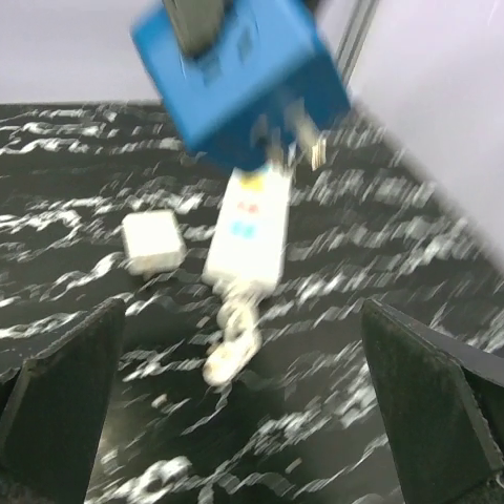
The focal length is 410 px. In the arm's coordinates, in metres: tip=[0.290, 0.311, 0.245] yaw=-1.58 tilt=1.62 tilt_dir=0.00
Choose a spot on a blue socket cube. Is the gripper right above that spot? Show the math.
Blue socket cube: pixel (228, 97)
Going straight down, the gripper lands at: (186, 483)
Error right in the image ~ -0.015 m, after correcting for the viewing angle (in raw pixels, the point is right of the landing spot)
Error up in the image ~ 0.047 m
Image right, in the arm's axes = (cos(yaw), sin(yaw)) = (cos(-1.58), sin(-1.58)) = (-0.009, -1.000)
Image up, in the arm's axes = (-sin(yaw), cos(yaw)) = (1.000, -0.009)
Move = error right * image right + error up * image up = -0.015 * (-0.009, -1.000) + 0.047 * (1.000, -0.009) = (0.047, 0.015) m
Target = tip + move = (0.290, 0.311) + (0.047, 0.015) = (0.337, 0.326) m
Length of the move = sqrt(0.047**2 + 0.015**2) = 0.049 m
Lined up (within 0.02 m)? 0.049 >= 0.02, so no
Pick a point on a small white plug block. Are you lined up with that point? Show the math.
Small white plug block: pixel (153, 244)
Going straight down, the gripper lands at: (186, 483)
Error right in the image ~ -0.058 m
Error up in the image ~ 0.213 m
Image right, in the arm's axes = (cos(yaw), sin(yaw)) = (cos(-1.58), sin(-1.58)) = (-0.009, -1.000)
Image up, in the arm's axes = (-sin(yaw), cos(yaw)) = (1.000, -0.009)
Move = error right * image right + error up * image up = -0.058 * (-0.009, -1.000) + 0.213 * (1.000, -0.009) = (0.214, 0.056) m
Target = tip + move = (0.290, 0.311) + (0.214, 0.056) = (0.504, 0.367) m
Length of the move = sqrt(0.214**2 + 0.056**2) = 0.221 m
Lined up (within 0.02 m)? 0.221 >= 0.02, so no
